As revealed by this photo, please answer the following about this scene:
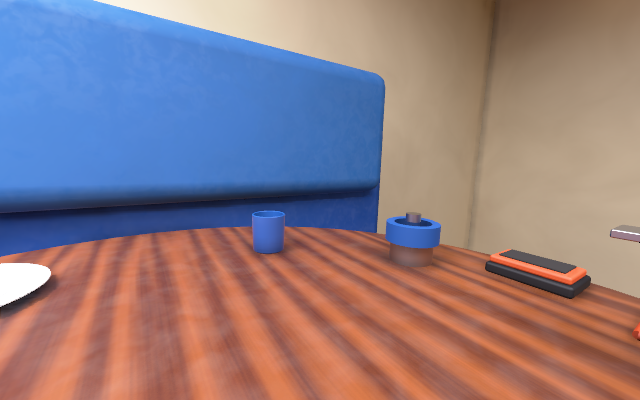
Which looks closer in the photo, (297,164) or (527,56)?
(297,164)

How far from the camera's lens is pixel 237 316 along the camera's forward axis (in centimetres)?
38.6

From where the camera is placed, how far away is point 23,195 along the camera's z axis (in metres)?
0.585

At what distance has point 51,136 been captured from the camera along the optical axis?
591 millimetres

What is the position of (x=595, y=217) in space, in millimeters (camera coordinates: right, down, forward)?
(1484, 94, 1499)

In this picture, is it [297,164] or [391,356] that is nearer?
[391,356]

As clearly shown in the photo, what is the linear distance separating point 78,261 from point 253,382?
511 mm

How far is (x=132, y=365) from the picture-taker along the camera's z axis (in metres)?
0.292

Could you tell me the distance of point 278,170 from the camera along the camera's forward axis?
89.1cm

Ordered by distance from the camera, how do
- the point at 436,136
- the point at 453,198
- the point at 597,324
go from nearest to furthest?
the point at 597,324
the point at 436,136
the point at 453,198

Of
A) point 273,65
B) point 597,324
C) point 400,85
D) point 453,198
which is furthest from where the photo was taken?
point 453,198

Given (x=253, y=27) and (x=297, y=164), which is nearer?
(x=297, y=164)

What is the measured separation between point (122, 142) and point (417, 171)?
1.440m

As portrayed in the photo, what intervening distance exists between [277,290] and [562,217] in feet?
6.153

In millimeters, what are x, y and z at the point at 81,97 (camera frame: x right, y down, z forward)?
(-521, -224, 608)

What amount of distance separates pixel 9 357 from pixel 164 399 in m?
0.197

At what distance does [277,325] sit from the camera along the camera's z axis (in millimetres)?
368

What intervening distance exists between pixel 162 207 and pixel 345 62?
976 millimetres

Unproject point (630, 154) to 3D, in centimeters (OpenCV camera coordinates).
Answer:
(153.8, -22.5, 137.9)

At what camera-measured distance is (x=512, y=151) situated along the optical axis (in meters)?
1.809

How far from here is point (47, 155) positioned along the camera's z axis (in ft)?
1.943

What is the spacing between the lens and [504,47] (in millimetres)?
1811

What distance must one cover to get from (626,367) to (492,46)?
2.141m
